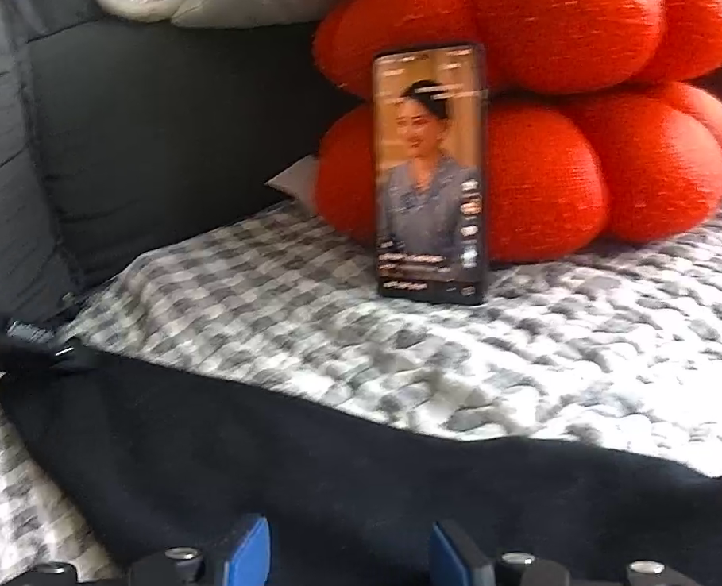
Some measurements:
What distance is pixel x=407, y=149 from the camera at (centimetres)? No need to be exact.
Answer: 37
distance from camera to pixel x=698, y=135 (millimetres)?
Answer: 364
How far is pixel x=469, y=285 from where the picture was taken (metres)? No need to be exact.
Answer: 0.36
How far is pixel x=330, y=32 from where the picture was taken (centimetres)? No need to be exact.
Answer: 46
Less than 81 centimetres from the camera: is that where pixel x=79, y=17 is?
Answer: Yes.
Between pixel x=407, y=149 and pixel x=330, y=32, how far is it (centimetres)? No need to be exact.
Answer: 16
